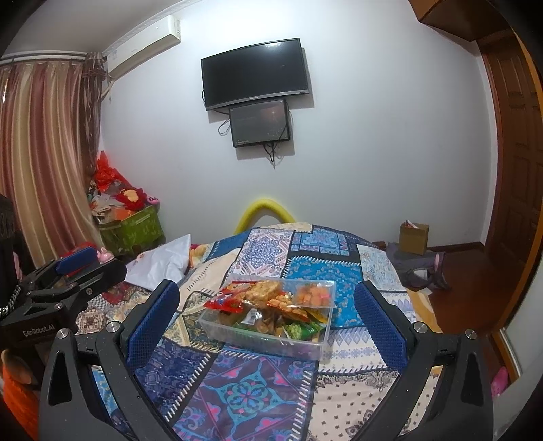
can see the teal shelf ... no
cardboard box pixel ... [413, 237]
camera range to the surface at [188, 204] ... 5.5 ft
